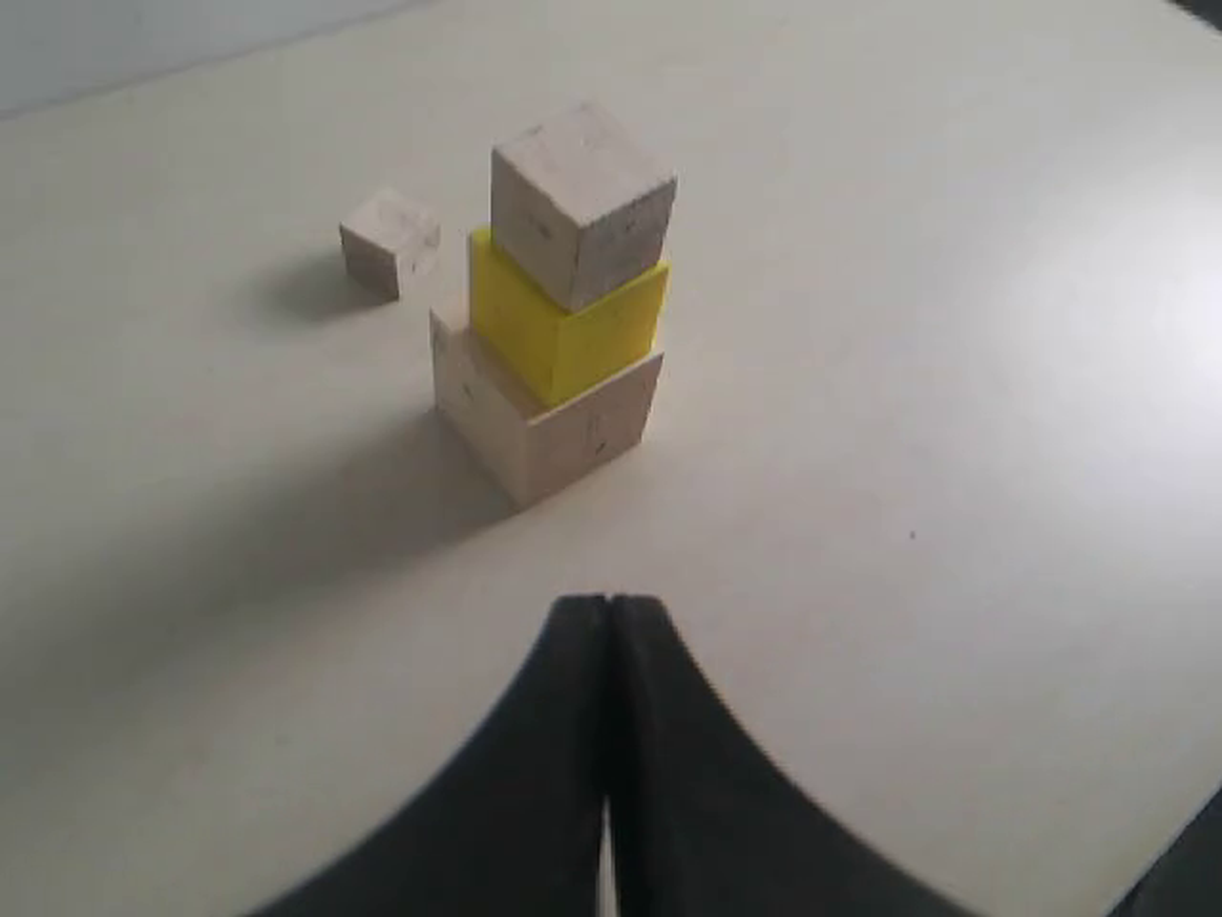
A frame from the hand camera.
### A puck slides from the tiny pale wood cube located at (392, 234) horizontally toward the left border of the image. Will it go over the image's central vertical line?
no

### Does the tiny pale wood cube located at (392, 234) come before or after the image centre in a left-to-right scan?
before

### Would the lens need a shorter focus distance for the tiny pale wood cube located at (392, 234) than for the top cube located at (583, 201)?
no

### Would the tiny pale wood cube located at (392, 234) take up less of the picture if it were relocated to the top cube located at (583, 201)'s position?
no

